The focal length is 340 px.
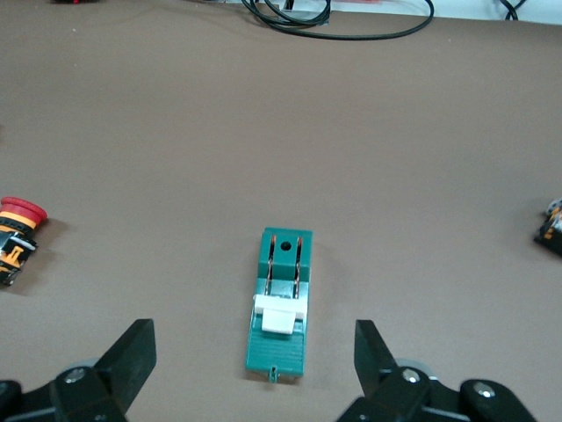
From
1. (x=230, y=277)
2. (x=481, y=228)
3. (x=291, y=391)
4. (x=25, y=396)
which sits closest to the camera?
(x=25, y=396)

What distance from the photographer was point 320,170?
0.368 metres

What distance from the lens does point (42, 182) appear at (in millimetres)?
367

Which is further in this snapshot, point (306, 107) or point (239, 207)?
point (306, 107)

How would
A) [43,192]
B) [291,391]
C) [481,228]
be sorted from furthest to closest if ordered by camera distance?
1. [43,192]
2. [481,228]
3. [291,391]

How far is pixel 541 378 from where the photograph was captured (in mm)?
260

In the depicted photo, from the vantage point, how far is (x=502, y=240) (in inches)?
12.65

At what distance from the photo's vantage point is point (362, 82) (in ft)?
1.453

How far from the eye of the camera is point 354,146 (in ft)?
1.267

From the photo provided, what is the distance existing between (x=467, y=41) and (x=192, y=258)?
0.483m

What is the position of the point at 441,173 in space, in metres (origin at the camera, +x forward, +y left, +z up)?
(0.364, -0.169, 0.044)

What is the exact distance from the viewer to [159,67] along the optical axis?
466 millimetres

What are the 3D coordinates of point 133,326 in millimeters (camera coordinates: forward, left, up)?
(140, 62, -46)

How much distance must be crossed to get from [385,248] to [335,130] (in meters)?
0.157

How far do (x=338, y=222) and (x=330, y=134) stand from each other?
4.69 inches

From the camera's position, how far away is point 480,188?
13.89 inches

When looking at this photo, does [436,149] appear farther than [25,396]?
Yes

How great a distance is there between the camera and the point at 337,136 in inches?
15.51

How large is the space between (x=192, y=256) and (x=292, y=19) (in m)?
0.385

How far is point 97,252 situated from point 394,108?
1.207 ft

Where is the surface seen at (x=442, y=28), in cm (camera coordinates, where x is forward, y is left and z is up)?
(50.3, -23.7, 27.8)

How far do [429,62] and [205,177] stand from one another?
34.3cm

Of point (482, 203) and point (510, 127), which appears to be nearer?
point (482, 203)
